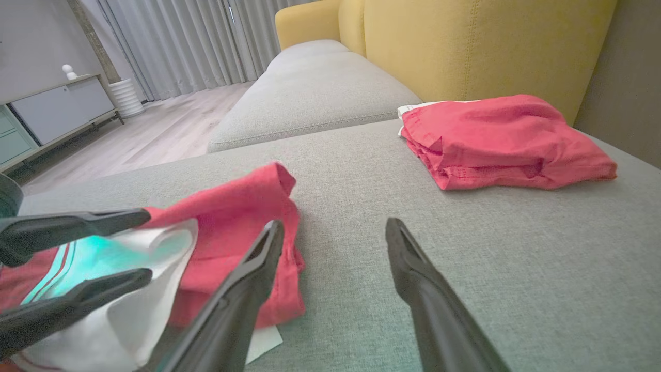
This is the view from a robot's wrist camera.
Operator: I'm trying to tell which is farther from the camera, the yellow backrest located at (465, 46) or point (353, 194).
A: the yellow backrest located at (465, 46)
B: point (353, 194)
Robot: A
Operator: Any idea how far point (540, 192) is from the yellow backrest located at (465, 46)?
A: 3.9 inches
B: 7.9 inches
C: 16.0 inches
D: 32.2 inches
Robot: C
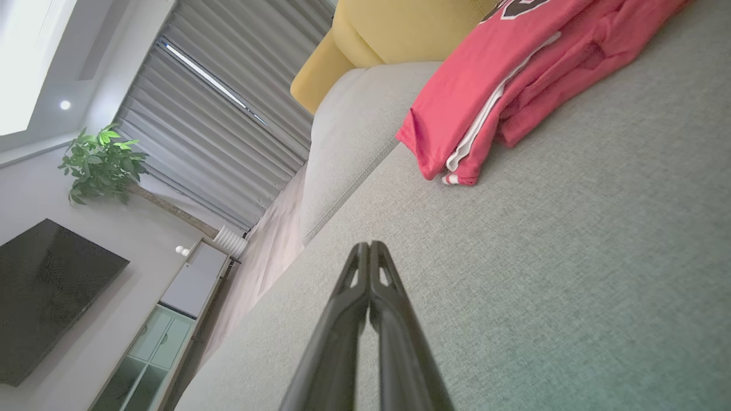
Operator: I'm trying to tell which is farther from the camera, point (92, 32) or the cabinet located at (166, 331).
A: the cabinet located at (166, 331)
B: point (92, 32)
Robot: B
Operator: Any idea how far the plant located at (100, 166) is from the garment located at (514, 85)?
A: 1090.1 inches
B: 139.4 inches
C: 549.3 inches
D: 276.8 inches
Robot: B
